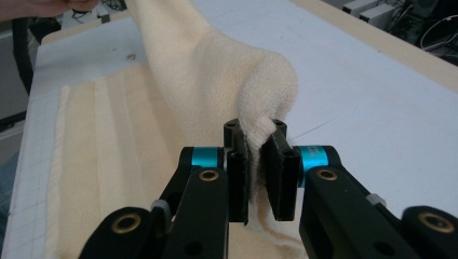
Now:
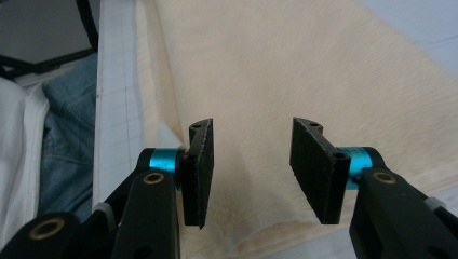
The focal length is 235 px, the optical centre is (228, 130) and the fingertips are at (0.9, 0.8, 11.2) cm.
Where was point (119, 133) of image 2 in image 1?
[22, 255]
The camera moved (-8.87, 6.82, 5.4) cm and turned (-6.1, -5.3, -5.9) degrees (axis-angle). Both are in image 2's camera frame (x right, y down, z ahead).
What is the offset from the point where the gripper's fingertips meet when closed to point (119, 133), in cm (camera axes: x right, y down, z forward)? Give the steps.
In image 1: (22, 255)
Lens distortion: small
Without the rotation = (22, 255) rotated by (6.1, 5.3, 5.9) degrees = (56, 199)
Shift in y = 199 − 133 = 66 px
Pixels from centre = 199 − 130 = 69 px
Depth = (focal length × move down − pixels from centre × move ahead) / shift = (235 × 6.82 − 69 × 5.4) / 66 = (1602.7 − 372.6) / 66 = 1230.1 / 66 = 18.6 cm
Right of the camera = (x − centre x) × depth / focal length = (119 − 228) × 18.6 / 235 = -8.6 cm
Down from the camera = (y − centre y) × depth / focal length = (133 − 130) × 18.6 / 235 = 0.2 cm
Offset = (right, down, depth) − fingertips = (-8.6, 0.2, 18.6) − (0.9, 0.8, 11.2) = (-9.5, -0.6, 7.4) cm
Between the fingers? no
